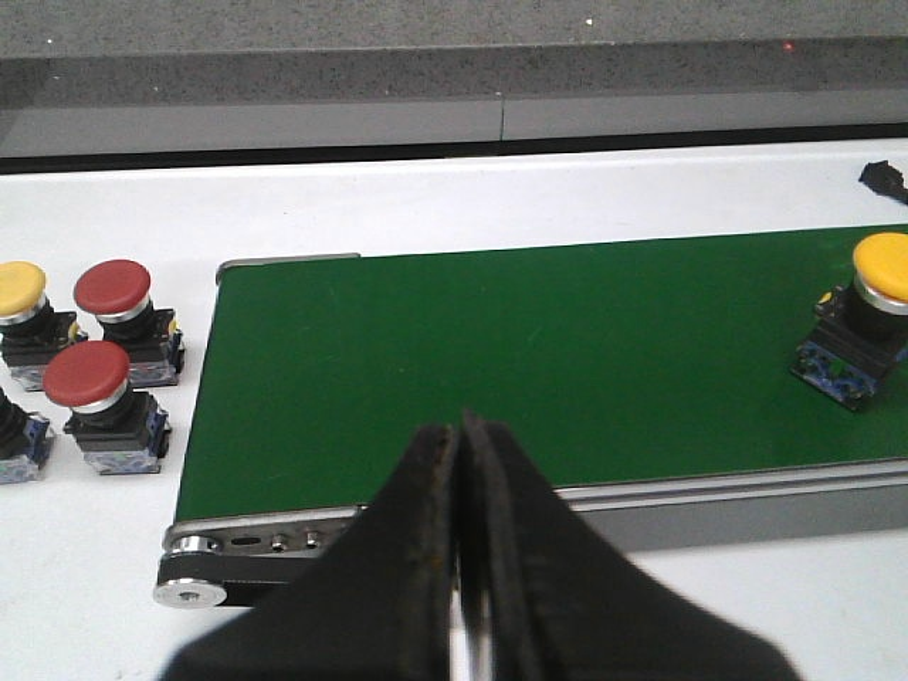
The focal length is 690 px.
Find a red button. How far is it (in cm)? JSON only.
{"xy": [111, 287], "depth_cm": 36.6}
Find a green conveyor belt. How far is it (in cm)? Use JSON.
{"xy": [632, 361], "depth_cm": 34.0}
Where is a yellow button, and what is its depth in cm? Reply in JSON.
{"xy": [881, 256], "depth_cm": 30.0}
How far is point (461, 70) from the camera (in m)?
0.513
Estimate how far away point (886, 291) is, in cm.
29.3
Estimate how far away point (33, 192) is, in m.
0.537
